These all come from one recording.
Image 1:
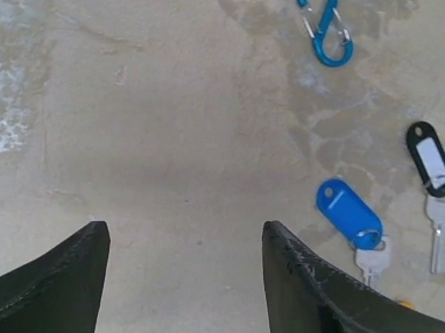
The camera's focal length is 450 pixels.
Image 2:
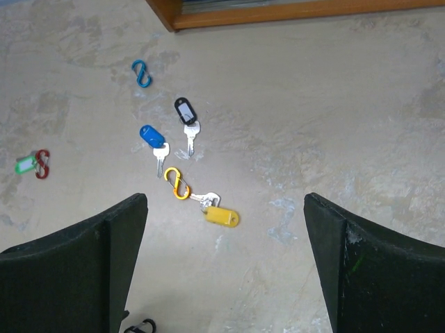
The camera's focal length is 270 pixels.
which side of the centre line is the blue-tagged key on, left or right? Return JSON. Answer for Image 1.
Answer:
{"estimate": "right"}
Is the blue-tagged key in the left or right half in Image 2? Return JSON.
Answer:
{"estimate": "left"}
